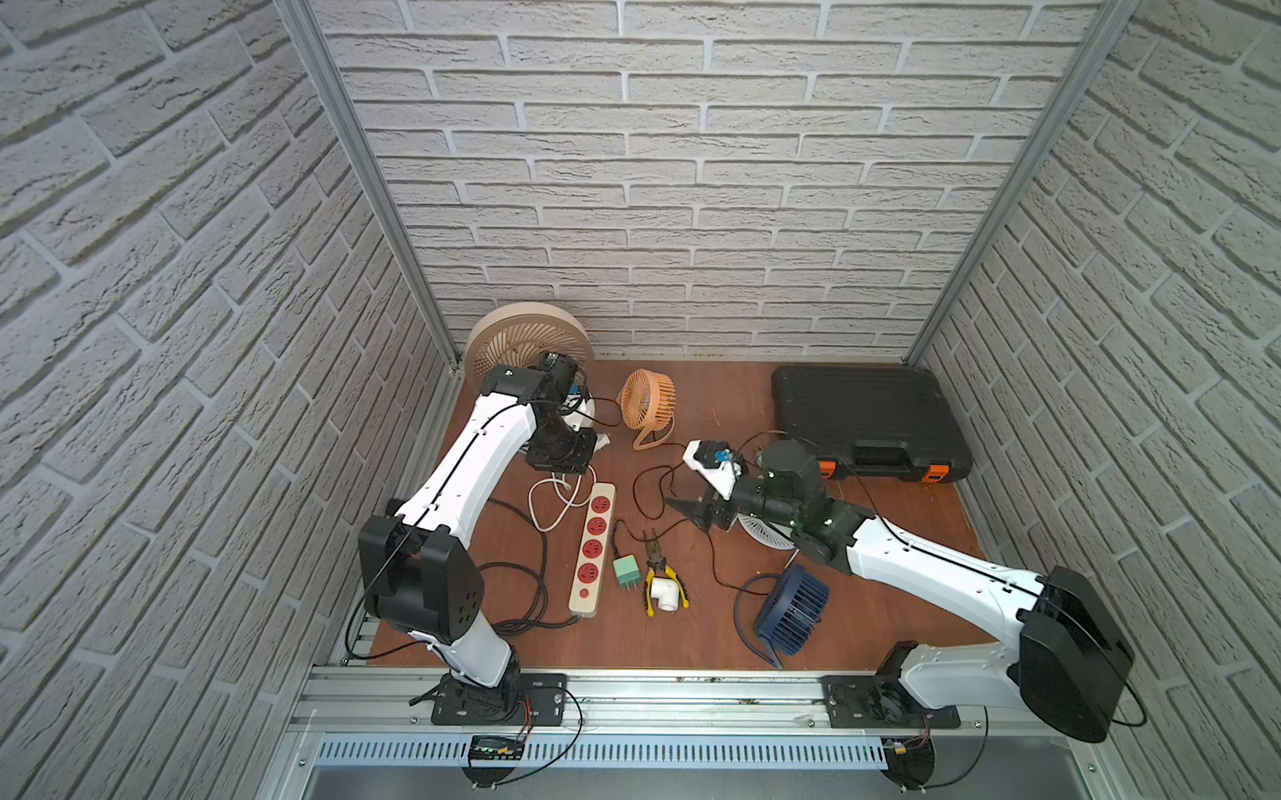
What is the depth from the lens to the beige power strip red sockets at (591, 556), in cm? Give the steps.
Physical size ≈ 22.4 cm
Edges: (581, 618), (601, 495)
Apparent size = sqrt((601 - 581)^2 + (618 - 495)^2) = 125 px
Focal length ≈ 480 px
Distance = focal length * physical size / apparent size = 480 * 22.4 / 125 = 86.0 cm
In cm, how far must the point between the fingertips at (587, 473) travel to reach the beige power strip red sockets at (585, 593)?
20.9
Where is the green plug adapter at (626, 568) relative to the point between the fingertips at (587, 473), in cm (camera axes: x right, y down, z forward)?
6.2, 17.8, 5.0
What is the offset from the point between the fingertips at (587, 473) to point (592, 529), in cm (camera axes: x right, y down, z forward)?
-0.3, 11.7, 8.8
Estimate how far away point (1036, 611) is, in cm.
44.2
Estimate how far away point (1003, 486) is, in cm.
94.3
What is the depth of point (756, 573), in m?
0.892
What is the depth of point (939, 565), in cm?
50.8
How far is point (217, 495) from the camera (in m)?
0.597
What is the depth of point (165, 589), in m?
0.541
